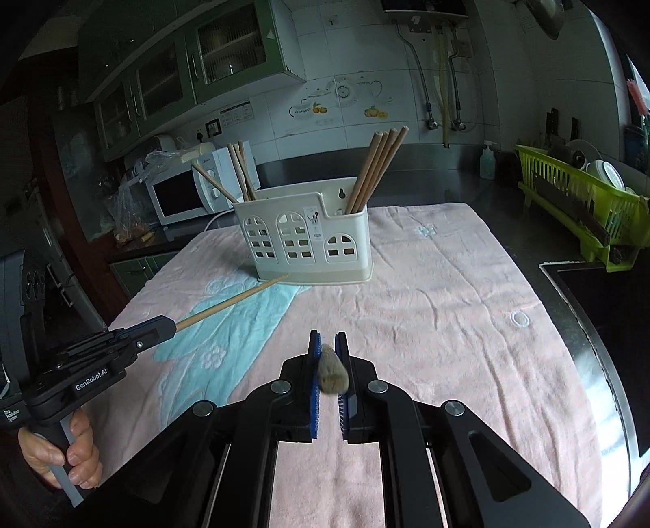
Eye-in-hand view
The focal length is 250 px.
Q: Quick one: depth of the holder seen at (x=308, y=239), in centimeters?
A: about 34.4 centimeters
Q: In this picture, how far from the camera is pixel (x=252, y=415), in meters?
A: about 0.061 meters
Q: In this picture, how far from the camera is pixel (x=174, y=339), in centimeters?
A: about 33.0 centimeters
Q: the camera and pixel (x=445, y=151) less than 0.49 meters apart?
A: no
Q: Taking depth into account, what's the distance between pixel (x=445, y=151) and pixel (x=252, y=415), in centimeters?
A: about 118.5 centimeters
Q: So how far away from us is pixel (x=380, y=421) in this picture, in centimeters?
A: about 6.3 centimeters
